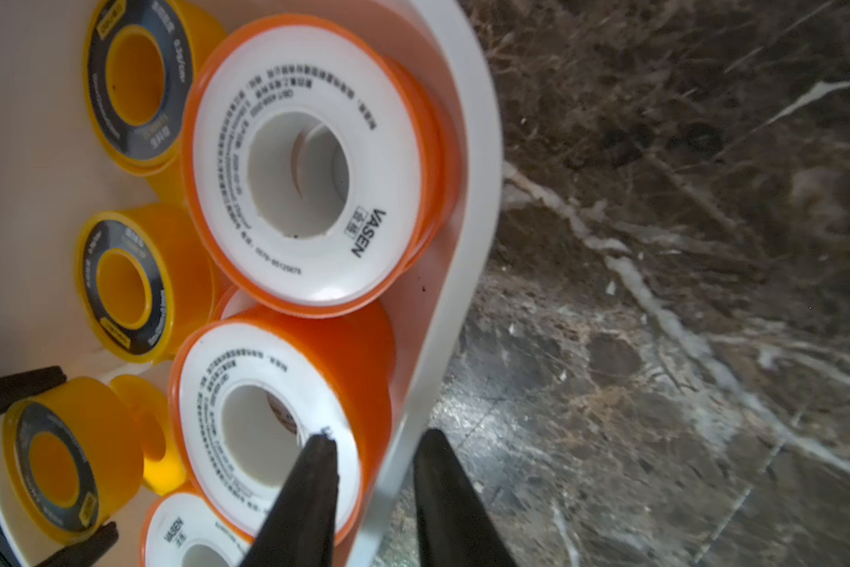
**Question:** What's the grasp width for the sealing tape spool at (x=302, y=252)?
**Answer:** 73 mm

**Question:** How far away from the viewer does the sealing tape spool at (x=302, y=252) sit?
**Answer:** 102 mm

